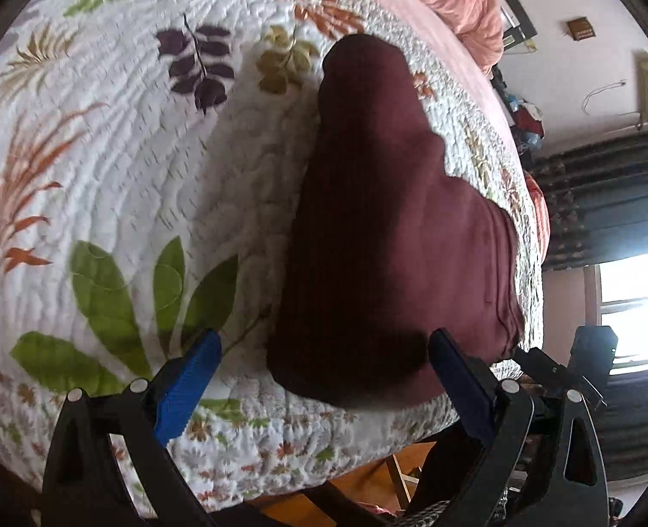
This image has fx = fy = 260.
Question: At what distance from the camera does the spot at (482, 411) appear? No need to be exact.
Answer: 0.06 meters

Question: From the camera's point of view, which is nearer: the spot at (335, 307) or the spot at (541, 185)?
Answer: the spot at (335, 307)

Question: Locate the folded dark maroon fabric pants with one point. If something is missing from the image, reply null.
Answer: (366, 218)

